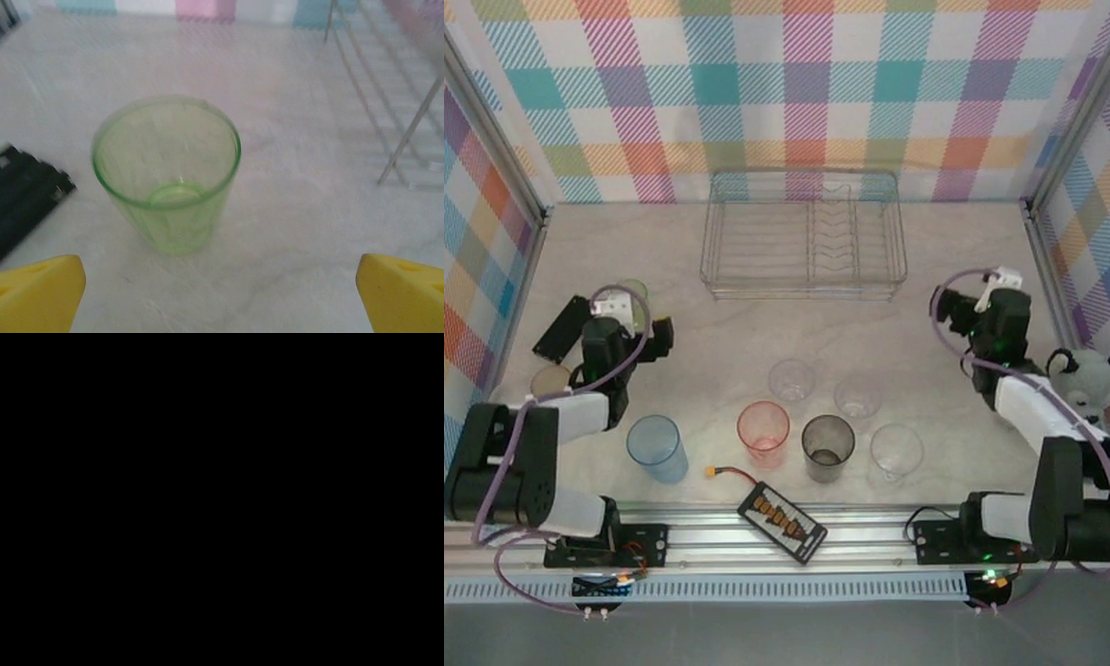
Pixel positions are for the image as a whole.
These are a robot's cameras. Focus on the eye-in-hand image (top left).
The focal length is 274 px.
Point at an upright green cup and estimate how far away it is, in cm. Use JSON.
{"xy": [167, 174], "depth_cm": 21.2}
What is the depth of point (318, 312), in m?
0.163
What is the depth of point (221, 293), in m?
0.167
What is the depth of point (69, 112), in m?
0.260
